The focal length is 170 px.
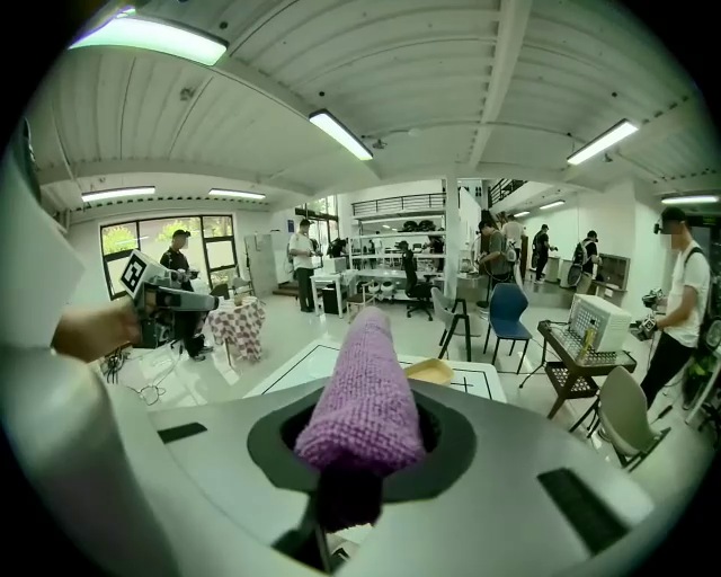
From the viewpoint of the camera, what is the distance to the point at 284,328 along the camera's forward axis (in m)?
2.849

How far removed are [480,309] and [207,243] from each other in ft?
23.259

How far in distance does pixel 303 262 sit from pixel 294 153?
199.5 cm

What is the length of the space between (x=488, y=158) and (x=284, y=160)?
395.7cm

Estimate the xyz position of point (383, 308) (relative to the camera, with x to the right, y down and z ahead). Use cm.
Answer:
(43.1, 31.8, 351.4)

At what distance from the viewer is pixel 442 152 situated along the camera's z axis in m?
2.517

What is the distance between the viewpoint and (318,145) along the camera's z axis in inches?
88.03

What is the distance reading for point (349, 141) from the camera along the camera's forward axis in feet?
5.562

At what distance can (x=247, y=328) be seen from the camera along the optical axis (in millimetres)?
1776

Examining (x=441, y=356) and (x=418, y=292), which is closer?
(x=441, y=356)

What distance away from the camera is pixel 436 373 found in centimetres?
56.3

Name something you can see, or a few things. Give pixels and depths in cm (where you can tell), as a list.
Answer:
- purple cloth (361, 396)
- tan container (430, 371): 57.9 cm

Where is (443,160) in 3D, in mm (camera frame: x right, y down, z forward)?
(1670, -2755, 2822)

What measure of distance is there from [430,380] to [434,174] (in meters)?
4.046

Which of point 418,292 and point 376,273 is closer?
point 418,292

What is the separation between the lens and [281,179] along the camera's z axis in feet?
10.827

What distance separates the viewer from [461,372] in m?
0.554
